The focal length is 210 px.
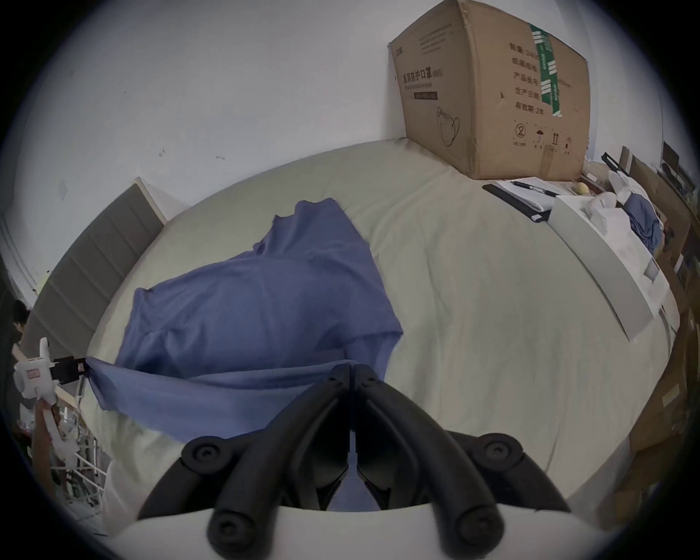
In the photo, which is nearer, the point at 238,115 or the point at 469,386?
the point at 469,386

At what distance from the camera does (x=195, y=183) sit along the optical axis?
870mm

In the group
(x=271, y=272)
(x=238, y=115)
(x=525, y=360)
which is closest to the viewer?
(x=525, y=360)

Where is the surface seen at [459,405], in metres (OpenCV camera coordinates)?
(0.101, 0.115, 0.152)

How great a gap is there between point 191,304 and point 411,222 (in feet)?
1.384

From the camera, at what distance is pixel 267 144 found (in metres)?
0.809

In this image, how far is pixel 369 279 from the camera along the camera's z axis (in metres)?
0.259

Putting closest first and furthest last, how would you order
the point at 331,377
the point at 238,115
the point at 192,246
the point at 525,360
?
the point at 331,377 < the point at 525,360 < the point at 192,246 < the point at 238,115

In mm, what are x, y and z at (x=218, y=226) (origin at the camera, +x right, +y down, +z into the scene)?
(-404, -167, 544)

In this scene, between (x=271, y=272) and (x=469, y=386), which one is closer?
(x=469, y=386)

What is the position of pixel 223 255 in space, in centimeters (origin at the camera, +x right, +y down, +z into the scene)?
(-28.2, -5.7, 41.0)

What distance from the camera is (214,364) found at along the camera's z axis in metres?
0.220

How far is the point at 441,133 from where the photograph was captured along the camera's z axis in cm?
50.0

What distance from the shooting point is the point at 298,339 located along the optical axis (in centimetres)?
22.6

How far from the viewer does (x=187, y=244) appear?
52.8cm

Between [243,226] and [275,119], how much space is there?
0.649m

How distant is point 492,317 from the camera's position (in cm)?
20.0

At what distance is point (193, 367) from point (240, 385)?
0.103 meters

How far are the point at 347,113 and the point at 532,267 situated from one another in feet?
3.110

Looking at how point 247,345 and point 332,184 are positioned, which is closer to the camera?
point 247,345

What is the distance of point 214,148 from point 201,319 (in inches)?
38.60

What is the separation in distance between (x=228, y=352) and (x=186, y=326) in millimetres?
120

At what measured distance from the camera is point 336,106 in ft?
2.358
